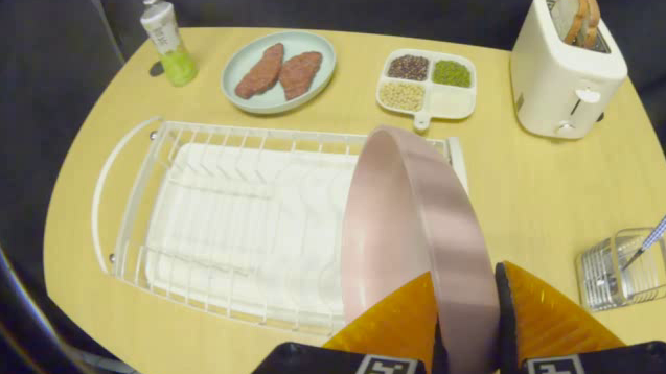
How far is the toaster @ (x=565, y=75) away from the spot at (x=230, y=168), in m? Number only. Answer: 0.485
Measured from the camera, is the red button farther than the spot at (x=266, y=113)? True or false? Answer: no red button in this image
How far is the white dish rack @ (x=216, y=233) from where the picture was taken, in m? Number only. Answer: 0.432
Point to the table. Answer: (x=551, y=191)
